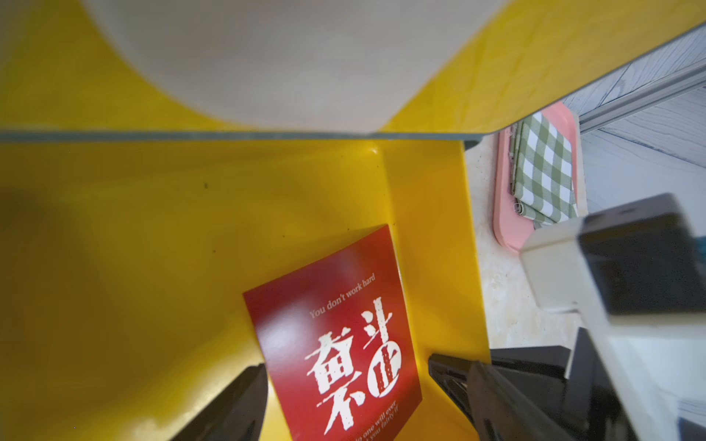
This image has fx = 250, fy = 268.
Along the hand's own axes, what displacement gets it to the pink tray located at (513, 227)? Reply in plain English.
Move the gripper 222 mm to the right, 68 mm down and 262 mm forward.

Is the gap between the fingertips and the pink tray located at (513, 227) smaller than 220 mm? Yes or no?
No

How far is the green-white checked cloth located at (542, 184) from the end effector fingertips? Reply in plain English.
Roughly 427 mm.

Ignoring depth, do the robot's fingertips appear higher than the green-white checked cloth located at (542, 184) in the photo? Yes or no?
No.

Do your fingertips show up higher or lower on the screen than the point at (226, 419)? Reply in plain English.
The fingertips are higher in the photo.

